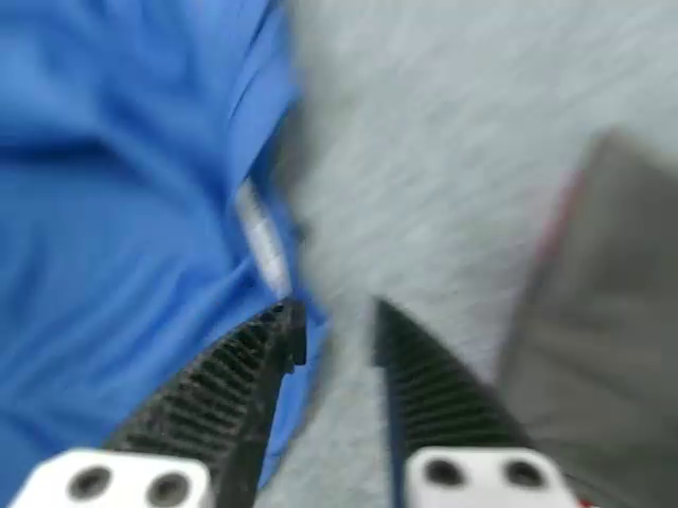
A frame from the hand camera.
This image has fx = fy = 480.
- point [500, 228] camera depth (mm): 225
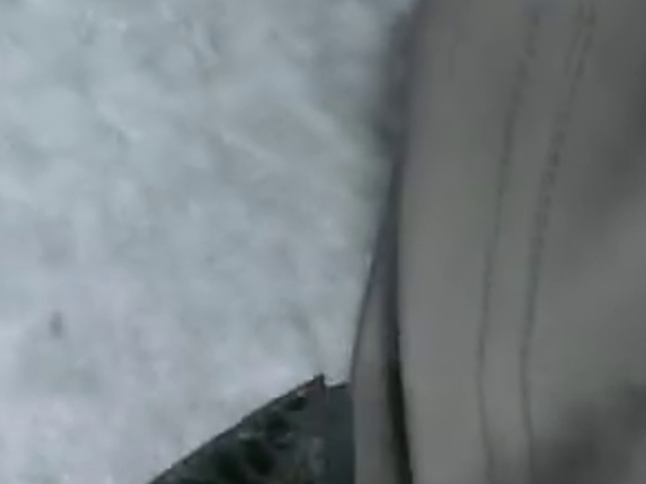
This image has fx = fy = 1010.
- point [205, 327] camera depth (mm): 138
